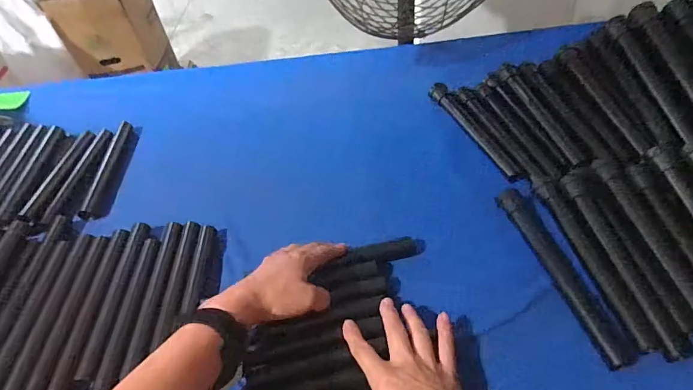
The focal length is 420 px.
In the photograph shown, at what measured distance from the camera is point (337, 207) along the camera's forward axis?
0.684 m

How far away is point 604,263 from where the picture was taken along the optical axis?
52.9cm

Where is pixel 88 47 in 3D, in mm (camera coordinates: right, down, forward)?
(-1064, -609, 1742)

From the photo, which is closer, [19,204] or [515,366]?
[515,366]

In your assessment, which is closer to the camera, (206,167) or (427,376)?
(427,376)

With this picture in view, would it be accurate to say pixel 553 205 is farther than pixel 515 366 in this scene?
Yes

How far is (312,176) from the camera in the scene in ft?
2.431

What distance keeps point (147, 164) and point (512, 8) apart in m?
0.988

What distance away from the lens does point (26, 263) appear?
0.576 meters

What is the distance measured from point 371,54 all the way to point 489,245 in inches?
21.63

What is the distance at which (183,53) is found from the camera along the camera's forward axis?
255.3cm

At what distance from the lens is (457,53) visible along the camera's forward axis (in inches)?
34.87

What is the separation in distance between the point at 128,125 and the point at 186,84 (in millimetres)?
177

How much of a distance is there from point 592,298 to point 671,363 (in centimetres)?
9.3

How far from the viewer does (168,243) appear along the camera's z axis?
0.588 meters

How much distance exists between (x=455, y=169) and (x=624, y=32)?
13.26 inches

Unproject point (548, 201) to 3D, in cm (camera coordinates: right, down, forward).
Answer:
(28.2, 0.9, 58.9)

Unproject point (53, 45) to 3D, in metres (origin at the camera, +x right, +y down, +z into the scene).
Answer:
(-1.372, -0.696, 1.975)

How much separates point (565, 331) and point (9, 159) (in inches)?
34.48

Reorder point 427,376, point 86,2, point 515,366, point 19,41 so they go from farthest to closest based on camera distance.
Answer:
point 19,41 → point 86,2 → point 515,366 → point 427,376

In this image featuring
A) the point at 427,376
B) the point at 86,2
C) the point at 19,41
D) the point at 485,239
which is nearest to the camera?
the point at 427,376

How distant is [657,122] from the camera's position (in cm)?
62.0

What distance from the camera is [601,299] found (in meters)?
0.499
